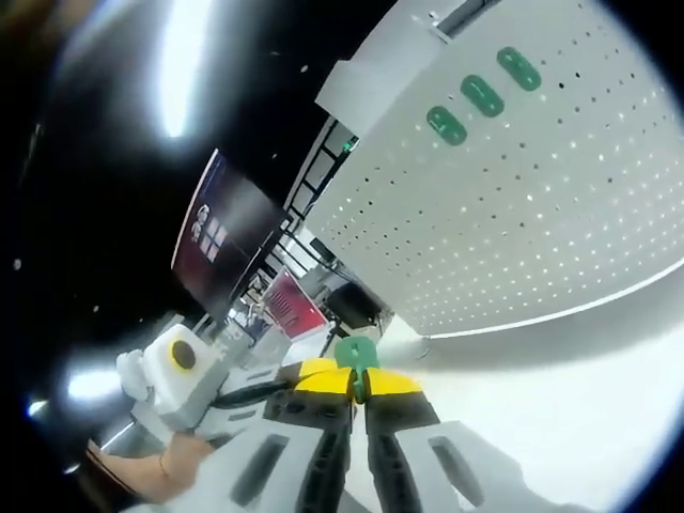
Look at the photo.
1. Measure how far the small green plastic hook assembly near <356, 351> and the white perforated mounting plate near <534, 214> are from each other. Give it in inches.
I'd say 9.1in.
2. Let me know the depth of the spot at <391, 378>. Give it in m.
Looks like 0.091m.
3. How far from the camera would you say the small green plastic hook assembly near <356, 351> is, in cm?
It's 13.6cm away.
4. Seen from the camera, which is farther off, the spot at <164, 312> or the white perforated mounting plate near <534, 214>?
The spot at <164, 312> is deeper.
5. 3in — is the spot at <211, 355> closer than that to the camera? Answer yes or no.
no
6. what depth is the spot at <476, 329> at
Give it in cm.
Its depth is about 37.0cm.
